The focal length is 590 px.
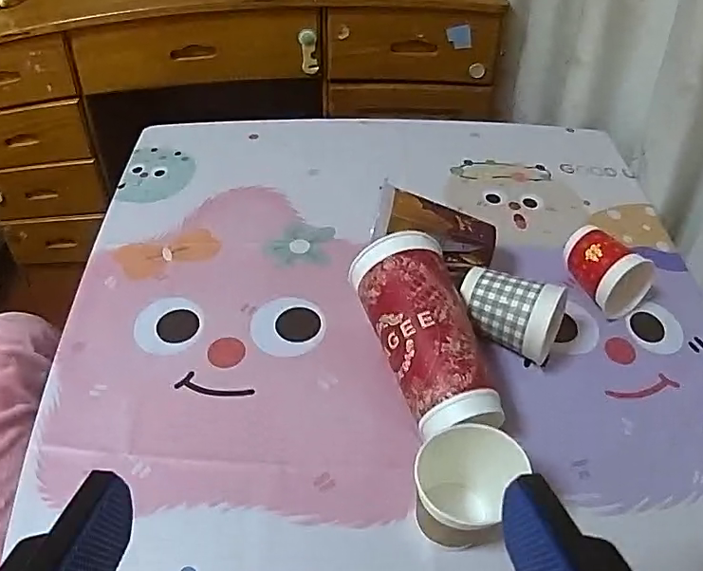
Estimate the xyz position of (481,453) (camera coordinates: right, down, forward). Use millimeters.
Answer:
(93, 117, 391)

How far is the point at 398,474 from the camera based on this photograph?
45.7 centimetres

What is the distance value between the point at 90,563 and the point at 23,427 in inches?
26.45

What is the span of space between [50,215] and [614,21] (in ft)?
4.698

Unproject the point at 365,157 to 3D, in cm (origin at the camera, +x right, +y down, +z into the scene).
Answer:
(2.0, -17.3, 77.9)

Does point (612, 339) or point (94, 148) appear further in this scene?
point (94, 148)

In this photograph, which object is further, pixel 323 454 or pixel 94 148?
pixel 94 148

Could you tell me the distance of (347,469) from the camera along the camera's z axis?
45.9cm

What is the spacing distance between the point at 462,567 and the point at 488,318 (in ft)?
0.734

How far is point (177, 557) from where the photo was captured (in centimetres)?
39.7

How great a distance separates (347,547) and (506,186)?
51.7 cm

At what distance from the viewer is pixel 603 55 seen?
2.687ft

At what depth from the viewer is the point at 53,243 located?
1.525 metres

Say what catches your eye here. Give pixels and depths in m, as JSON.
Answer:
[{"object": "brown packet", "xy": [435, 218], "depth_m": 0.569}, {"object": "wooden desk", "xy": [220, 38], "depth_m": 1.166}, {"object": "small red cup", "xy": [607, 268], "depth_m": 0.561}, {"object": "tall red cup", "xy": [422, 332], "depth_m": 0.466}, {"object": "plain paper cup", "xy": [467, 483], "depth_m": 0.403}, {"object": "checked cup", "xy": [509, 308], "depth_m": 0.508}]

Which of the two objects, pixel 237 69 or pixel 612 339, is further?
pixel 237 69

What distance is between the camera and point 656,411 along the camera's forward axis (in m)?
0.507

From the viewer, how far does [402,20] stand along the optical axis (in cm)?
115.7

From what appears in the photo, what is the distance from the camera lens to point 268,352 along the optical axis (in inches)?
21.31
